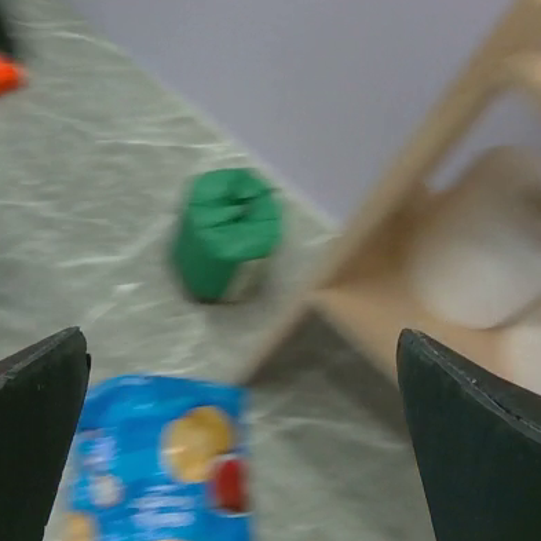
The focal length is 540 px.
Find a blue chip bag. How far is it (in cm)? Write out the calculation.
Location: (158, 522)
Edge pixels: (72, 492), (245, 492)
Span in the image = 245 - 72 = 173 px
True span ~ 15.2 cm
Depth = focal length * true span / span in the image = 540 * 15.2 / 173 = 47.4 cm
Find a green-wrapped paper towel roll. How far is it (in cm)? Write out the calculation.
Location: (229, 236)
Edge pixels: (212, 301), (245, 168)
Span in the image = sqrt((245 - 212)**2 + (301 - 168)**2) = 137 px
True span ~ 15.0 cm
Depth = focal length * true span / span in the image = 540 * 15.0 / 137 = 59.1 cm
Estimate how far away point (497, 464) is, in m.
0.086
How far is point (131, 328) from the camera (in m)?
0.576
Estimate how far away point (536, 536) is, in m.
0.074
